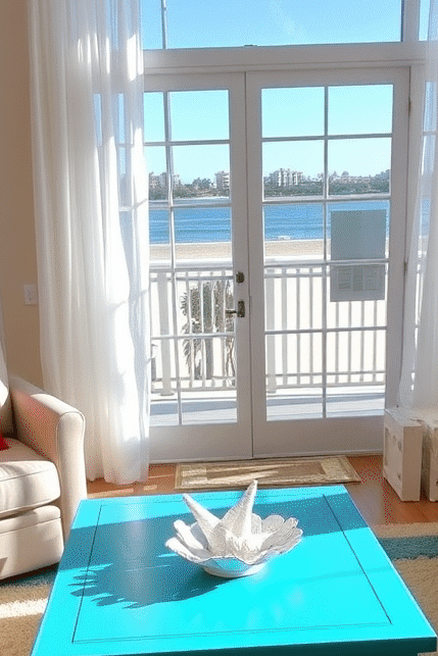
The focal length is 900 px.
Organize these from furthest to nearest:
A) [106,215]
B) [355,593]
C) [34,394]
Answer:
[106,215] → [34,394] → [355,593]

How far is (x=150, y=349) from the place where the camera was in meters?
4.97

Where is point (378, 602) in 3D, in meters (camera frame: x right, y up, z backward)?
(0.42, -0.71, -2.25)

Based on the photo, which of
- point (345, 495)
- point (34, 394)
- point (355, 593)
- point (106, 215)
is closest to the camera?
point (355, 593)

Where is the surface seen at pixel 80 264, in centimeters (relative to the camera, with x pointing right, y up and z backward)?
(-71, 31, -467)

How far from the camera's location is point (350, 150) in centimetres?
491

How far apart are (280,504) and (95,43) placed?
2616mm

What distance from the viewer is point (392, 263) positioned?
5.01 meters

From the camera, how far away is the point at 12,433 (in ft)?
13.2

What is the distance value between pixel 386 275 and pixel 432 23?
125 cm

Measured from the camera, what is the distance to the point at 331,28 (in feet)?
16.4

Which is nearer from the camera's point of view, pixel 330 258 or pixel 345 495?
pixel 345 495

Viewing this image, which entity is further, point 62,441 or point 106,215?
point 106,215

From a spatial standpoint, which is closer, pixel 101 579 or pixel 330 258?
pixel 101 579

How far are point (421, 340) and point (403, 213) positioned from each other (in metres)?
0.70

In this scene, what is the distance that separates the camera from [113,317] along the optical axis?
468 cm

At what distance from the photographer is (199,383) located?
5.07 meters

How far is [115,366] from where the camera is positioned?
185 inches

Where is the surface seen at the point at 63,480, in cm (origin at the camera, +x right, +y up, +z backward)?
(-64, -63, -362)

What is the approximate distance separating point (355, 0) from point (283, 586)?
11.6ft

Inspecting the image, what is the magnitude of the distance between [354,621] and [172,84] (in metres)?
3.36

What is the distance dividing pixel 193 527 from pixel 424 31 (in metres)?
3.14

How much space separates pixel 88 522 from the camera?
2945 mm
